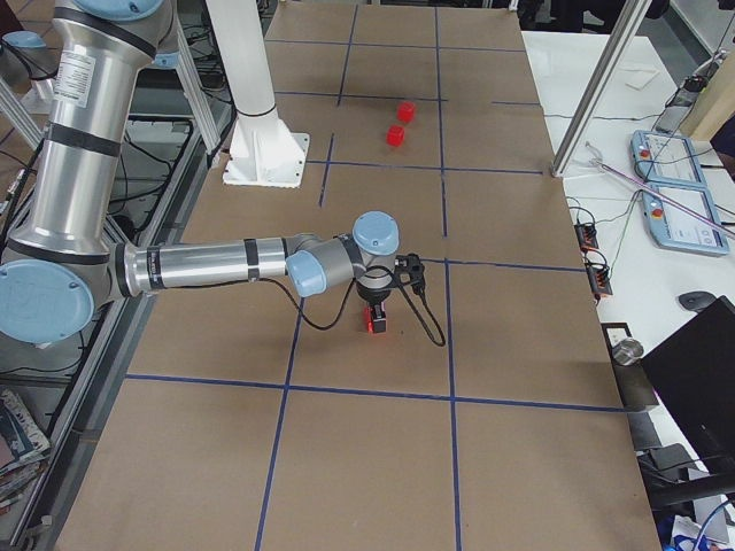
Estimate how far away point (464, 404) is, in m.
1.002
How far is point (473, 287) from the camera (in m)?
1.190
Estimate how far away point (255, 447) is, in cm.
94.8
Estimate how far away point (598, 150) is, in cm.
168.6
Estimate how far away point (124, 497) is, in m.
0.890
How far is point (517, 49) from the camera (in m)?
1.939
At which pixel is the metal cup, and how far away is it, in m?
(625, 352), 1.084 m
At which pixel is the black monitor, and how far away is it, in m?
(693, 374), 0.856 m
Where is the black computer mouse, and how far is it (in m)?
(696, 301), 1.259 m
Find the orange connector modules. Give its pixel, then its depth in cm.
(597, 273), 129.3 cm
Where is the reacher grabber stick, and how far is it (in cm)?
(600, 161), 164.8 cm
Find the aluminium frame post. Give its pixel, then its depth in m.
(623, 30), 1.044 m
